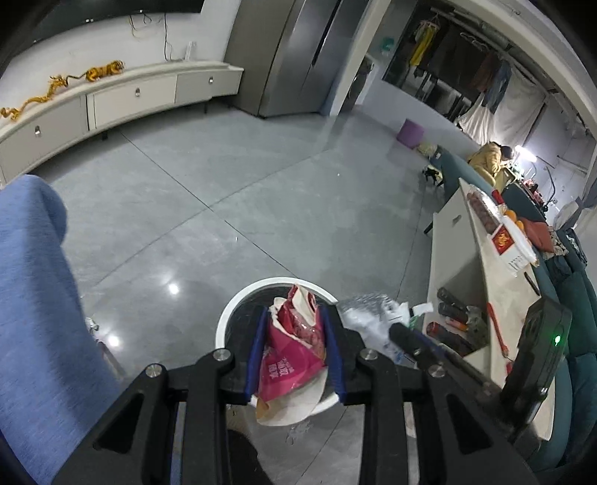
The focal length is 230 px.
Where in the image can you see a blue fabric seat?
(34, 299)

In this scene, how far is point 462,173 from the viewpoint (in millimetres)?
1382

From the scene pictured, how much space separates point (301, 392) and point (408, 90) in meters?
3.896

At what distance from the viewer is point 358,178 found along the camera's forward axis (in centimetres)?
139.0

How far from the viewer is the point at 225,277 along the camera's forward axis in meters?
0.678

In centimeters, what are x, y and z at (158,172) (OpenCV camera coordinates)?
(-63.7, -36.6, 88.2)

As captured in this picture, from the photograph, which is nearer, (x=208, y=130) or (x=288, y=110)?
(x=208, y=130)

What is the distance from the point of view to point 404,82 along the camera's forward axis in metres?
2.477

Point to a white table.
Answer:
[481, 269]

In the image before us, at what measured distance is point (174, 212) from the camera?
0.772 metres

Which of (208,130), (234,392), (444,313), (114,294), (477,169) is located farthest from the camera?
(477,169)

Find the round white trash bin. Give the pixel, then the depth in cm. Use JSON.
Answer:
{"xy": [239, 302], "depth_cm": 36.8}

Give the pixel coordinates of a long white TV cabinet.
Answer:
[112, 101]

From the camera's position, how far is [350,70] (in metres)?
1.835

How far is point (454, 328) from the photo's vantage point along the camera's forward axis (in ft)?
2.069

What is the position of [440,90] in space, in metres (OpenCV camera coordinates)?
(2.162, -2.383, 2.247)

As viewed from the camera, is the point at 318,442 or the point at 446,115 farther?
the point at 446,115

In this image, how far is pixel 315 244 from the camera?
888mm

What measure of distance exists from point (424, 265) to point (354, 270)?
471 millimetres

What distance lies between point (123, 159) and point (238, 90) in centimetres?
111.3

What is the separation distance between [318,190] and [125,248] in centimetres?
91.9
